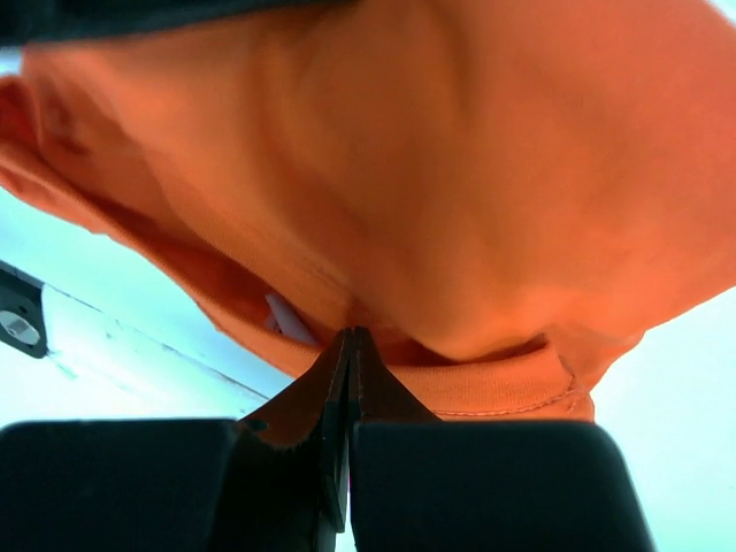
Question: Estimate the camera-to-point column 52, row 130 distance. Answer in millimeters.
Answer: 161 mm

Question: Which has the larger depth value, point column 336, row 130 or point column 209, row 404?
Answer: point column 209, row 404

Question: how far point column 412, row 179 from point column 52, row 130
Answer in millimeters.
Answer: 131 mm

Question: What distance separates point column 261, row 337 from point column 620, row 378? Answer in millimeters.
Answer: 151 mm

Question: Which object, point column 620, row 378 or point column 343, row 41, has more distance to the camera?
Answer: point column 620, row 378

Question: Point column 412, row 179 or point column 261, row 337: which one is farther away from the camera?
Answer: point column 261, row 337

